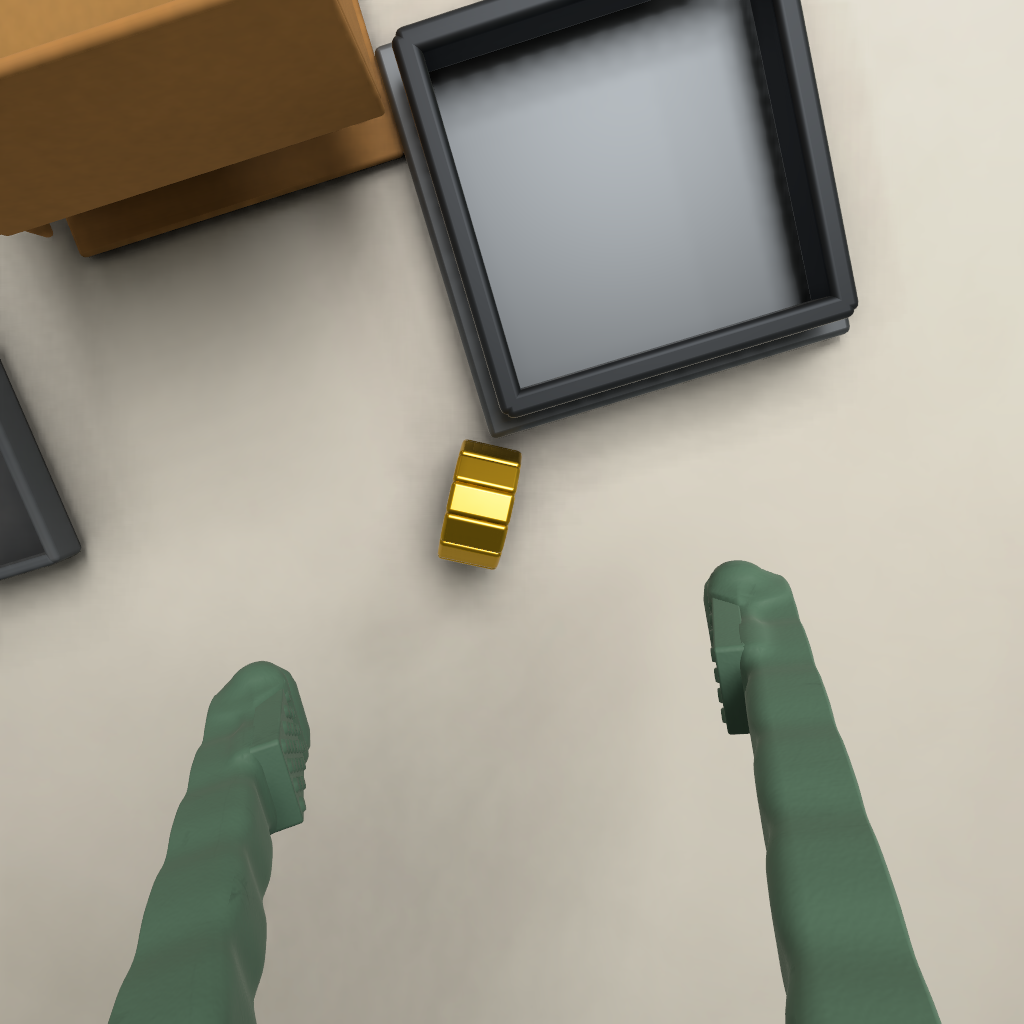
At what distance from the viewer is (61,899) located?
1.166 feet

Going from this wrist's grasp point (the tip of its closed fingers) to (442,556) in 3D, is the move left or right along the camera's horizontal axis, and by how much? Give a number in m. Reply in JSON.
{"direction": "left", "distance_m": 0.026}

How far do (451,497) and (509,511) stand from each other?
23 mm

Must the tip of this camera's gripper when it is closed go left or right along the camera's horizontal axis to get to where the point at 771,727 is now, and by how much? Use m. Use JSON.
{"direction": "right", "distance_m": 0.040}

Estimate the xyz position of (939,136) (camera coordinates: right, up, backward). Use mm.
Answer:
(177, 155, -291)

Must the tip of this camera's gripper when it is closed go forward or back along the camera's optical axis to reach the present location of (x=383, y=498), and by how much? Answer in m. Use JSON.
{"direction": "forward", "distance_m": 0.148}

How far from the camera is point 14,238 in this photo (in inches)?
11.57

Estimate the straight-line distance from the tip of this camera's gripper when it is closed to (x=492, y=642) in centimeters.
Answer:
16.4

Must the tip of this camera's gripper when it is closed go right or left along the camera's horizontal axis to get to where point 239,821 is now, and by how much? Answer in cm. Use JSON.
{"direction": "left", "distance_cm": 4.1}

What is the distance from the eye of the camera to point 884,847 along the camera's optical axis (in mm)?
357

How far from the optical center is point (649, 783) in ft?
1.140

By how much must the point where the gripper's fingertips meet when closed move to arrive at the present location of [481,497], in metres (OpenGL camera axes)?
(-0.010, 0.041, -0.098)

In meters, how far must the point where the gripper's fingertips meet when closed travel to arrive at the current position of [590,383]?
0.138

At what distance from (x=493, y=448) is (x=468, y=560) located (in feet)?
0.151

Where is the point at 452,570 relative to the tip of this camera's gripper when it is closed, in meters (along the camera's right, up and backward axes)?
(-0.025, 0.008, -0.155)

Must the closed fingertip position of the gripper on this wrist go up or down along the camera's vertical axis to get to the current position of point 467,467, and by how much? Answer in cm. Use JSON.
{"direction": "up", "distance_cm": 5.2}

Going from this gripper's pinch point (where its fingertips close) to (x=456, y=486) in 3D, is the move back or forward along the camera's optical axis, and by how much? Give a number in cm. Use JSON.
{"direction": "forward", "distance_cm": 9.7}

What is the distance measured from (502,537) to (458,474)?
0.096 feet

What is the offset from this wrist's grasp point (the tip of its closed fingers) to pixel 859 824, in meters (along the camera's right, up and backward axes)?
(0.042, -0.001, 0.089)

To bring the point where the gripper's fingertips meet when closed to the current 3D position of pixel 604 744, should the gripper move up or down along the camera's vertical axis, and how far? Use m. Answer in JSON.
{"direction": "down", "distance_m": 0.078}
